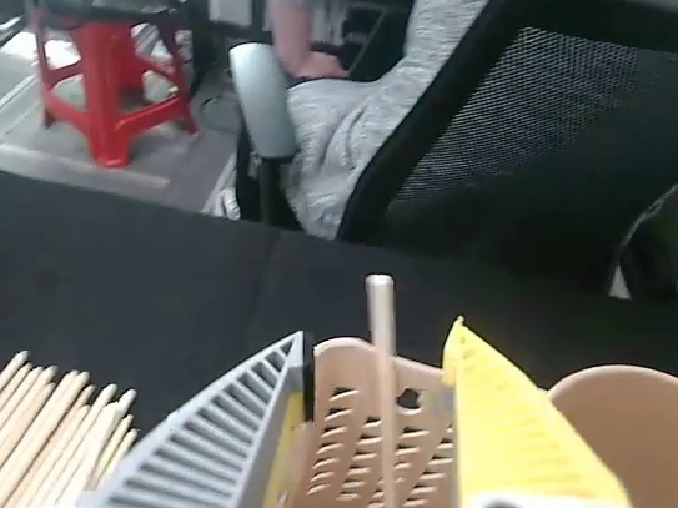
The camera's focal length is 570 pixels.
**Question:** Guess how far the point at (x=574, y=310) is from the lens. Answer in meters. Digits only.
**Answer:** 0.439

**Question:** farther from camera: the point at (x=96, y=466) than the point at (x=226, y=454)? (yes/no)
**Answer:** yes

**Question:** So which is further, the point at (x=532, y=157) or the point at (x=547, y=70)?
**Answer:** point at (x=532, y=157)

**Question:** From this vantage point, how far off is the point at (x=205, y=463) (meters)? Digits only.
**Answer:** 0.088

